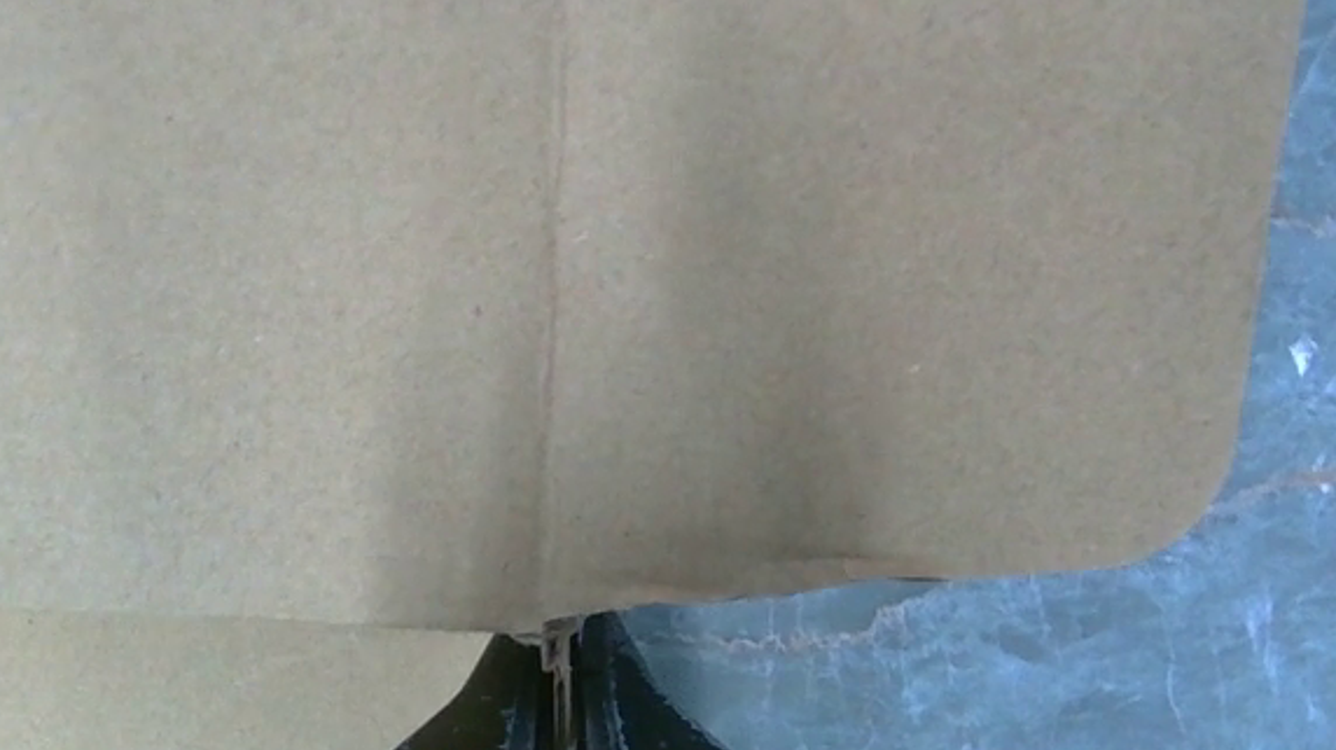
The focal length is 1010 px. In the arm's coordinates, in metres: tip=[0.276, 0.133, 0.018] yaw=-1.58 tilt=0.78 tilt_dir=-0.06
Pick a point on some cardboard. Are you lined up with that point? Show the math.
Cardboard: pixel (472, 290)
Going straight down, the gripper lands at: (561, 616)
Offset right in the picture ≈ -0.012 m
Offset up in the picture ≈ 0.050 m
Picture right, in the arm's axes = (cos(yaw), sin(yaw)) = (cos(-1.58), sin(-1.58)) = (-0.009, -1.000)
Picture up, in the arm's axes = (-sin(yaw), cos(yaw)) = (1.000, -0.009)
Move = offset right × picture right + offset up × picture up = -0.012 × (-0.009, -1.000) + 0.050 × (1.000, -0.009) = (0.050, 0.012) m
New position = tip + move = (0.276, 0.133) + (0.050, 0.012) = (0.326, 0.145) m
Length of the move = √(0.050² + 0.012²) = 0.051 m
Lined up (within 0.02 m)? 0.051 ≥ 0.02, so no
